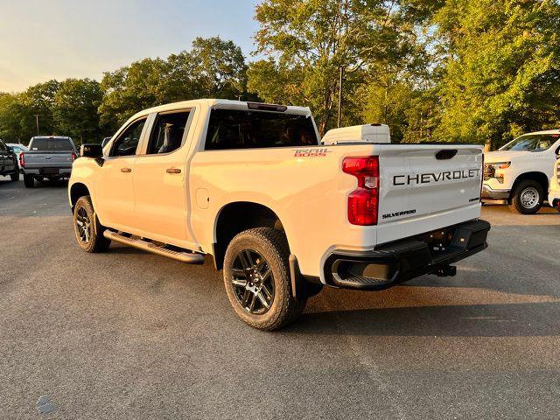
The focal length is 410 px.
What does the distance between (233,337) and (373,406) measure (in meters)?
1.29

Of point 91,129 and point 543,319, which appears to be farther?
point 91,129

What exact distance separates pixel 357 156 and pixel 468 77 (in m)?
16.5

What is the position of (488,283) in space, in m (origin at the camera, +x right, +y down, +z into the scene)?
(2.34, 0.82, 4.58)

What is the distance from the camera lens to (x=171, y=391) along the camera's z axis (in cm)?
258

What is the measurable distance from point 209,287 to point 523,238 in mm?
5436

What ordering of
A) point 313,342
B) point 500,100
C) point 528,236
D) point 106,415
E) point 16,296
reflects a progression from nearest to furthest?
point 106,415
point 313,342
point 16,296
point 528,236
point 500,100

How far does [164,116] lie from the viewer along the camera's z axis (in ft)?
15.0

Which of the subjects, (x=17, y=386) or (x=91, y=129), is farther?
(x=91, y=129)

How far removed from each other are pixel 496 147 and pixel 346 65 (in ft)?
42.2

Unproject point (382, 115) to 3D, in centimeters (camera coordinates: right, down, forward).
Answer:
(1096, -1003, 4356)

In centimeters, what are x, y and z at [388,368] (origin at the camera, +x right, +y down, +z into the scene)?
(75, 110, 284)

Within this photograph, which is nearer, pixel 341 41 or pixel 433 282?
pixel 433 282

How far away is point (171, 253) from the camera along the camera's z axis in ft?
13.7

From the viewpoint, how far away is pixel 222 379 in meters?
2.71

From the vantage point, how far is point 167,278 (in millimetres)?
4766

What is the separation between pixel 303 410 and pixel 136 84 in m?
55.1

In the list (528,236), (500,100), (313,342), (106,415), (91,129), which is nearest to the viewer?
(106,415)

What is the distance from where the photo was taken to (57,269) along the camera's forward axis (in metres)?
5.10

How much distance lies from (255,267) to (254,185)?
2.33 feet

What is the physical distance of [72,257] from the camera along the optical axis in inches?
223

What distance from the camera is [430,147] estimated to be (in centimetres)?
312

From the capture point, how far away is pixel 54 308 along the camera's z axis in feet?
12.7
